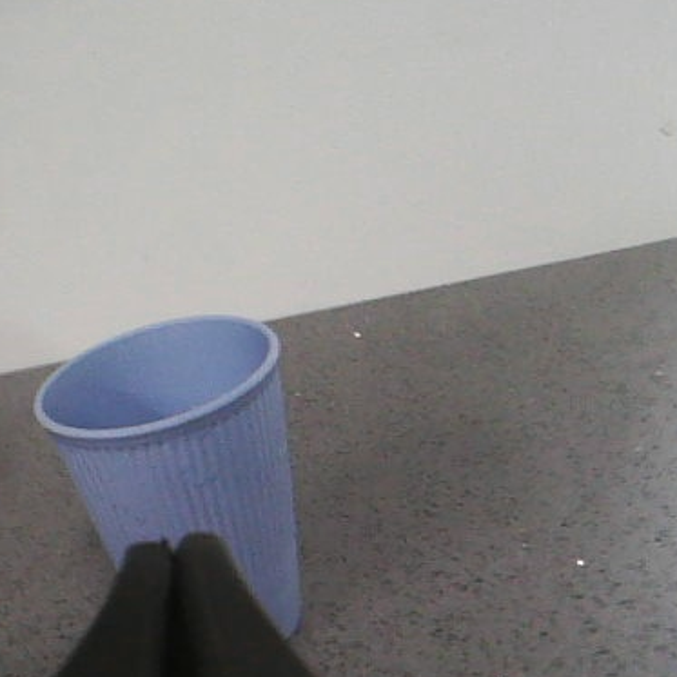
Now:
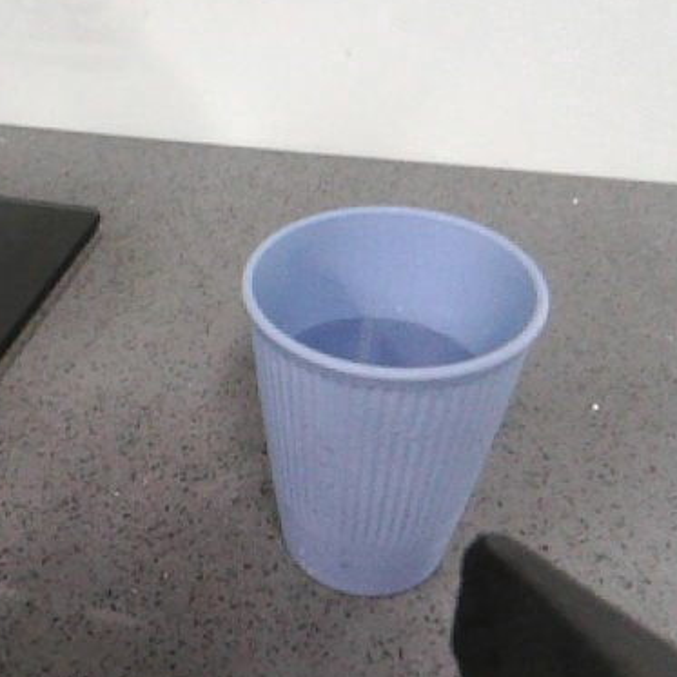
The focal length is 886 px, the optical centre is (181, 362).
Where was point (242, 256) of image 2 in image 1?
hidden
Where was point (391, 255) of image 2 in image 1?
[165, 358]
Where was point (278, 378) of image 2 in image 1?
[80, 471]
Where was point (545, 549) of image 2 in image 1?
[387, 581]
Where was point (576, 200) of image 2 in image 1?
[367, 318]
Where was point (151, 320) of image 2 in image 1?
[16, 510]
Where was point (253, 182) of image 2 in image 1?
hidden
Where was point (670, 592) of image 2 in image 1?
[501, 581]
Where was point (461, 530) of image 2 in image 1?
[315, 590]
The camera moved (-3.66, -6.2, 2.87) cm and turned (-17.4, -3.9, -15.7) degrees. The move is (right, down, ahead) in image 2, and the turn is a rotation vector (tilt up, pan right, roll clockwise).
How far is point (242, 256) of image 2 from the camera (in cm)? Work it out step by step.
In image 1: hidden, so can't triangulate
Depth by eye ≈ 45.8 cm
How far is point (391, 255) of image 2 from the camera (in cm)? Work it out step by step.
In image 1: (165, 358)
Lens distortion: small
Corrected for the turn = (165, 358) rotated by (17.4, 3.9, 15.7) degrees = (266, 87)
Parallax in y = 87 - 255 = -168 px
Pixels from centre = 87 - 362 = -275 px
Depth = (focal length · move down - pixels from centre · move ahead) / parallax = (886 · (-6.2) - (-275) · 2.87) / (-168) = (-5493.2 - (-789.25)) / (-168) = -4703.95 / (-168) = 28.0 cm
